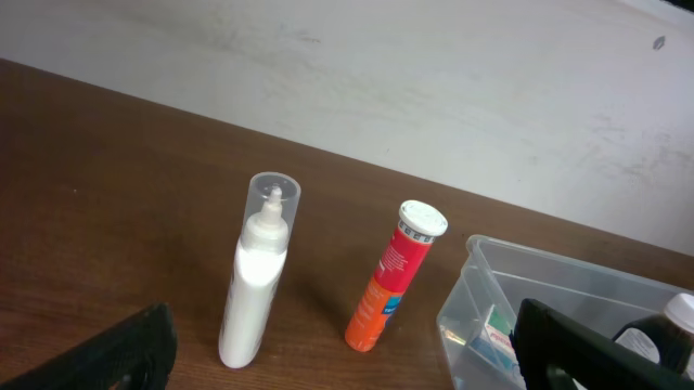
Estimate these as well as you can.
- What distance lies between the container located at (x=512, y=272) and the tips of the gripper?
- 11.1 in
- How far must the jaws travel forward to reach the level of the white bottle?
- 3.8 in
- Am I to the right of the white bottle, meaning I should slide left? True or false?
- True
